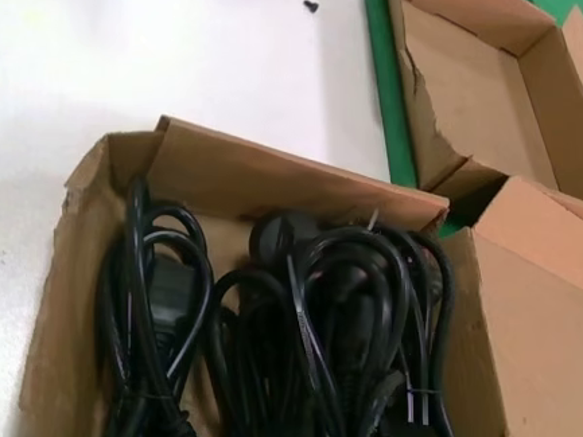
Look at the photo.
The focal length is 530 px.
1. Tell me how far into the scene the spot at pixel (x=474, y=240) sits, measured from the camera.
0.311 m
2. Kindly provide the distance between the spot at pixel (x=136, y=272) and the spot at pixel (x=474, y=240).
0.196 m
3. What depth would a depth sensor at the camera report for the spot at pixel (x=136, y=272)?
0.220 m
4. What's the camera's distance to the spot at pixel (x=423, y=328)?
0.238 m
